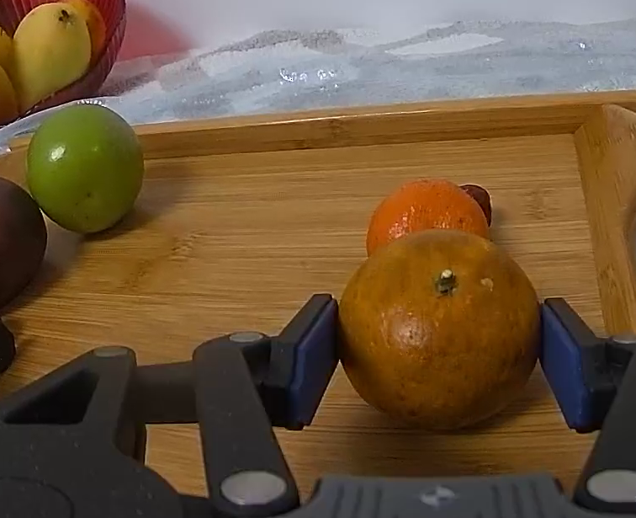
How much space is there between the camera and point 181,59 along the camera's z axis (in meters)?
0.568

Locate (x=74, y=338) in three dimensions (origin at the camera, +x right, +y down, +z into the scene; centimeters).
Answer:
(-9.7, 3.4, 23.5)

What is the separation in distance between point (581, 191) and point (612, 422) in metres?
0.183

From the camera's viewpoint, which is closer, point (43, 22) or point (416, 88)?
point (416, 88)

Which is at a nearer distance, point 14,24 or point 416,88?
point 416,88

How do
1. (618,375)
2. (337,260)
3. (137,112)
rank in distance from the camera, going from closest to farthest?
(618,375) → (337,260) → (137,112)

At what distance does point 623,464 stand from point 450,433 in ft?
0.354

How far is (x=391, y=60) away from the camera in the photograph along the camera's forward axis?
43.4cm

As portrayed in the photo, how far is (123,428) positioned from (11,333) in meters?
0.185

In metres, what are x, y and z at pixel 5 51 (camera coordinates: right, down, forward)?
(-0.263, -0.154, 0.447)

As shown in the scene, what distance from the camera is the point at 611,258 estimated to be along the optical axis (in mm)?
194

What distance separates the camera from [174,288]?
0.808 ft

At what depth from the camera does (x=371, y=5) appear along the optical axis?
1.830 ft

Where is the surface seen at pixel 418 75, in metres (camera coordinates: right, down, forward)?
(0.065, -0.120, 0.394)

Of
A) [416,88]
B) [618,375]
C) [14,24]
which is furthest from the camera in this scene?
[14,24]

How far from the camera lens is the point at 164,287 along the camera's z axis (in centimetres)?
24.8

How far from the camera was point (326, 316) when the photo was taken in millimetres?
135

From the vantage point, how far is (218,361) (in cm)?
9.9

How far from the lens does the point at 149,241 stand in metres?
0.277

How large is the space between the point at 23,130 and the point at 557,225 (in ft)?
1.209

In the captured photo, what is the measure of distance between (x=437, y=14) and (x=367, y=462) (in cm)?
48.5

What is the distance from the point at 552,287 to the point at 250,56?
15.56 inches

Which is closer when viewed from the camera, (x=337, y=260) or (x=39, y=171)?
(x=337, y=260)
